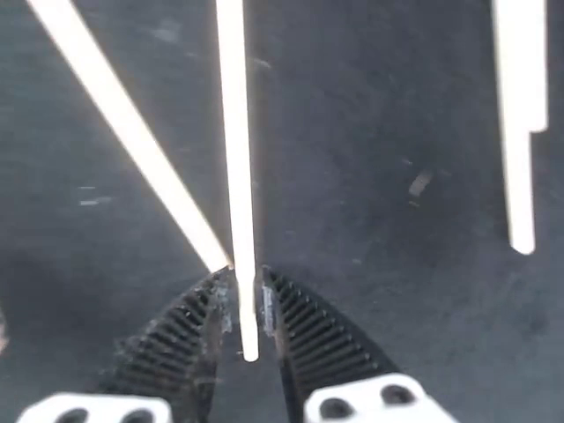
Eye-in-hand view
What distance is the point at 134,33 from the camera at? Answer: 4.0 in.
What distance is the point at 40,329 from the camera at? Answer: 5.4 in.
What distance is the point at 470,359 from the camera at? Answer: 7.3 in.
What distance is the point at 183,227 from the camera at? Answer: 5.1 in.
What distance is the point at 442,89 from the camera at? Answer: 4.8 in.
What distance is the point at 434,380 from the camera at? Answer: 7.5 in.
